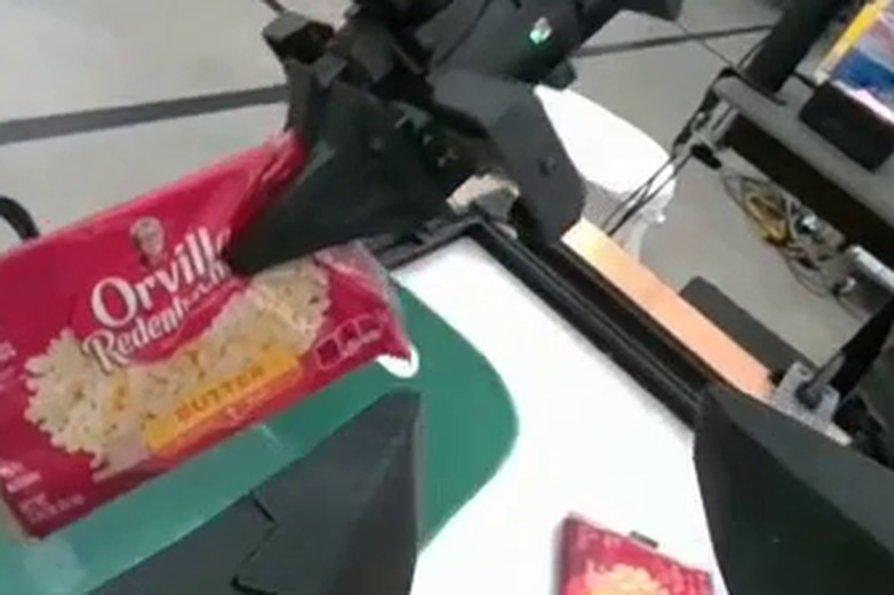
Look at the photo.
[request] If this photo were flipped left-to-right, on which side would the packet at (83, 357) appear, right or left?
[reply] Right
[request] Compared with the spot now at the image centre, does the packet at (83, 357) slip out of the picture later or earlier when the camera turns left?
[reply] Later
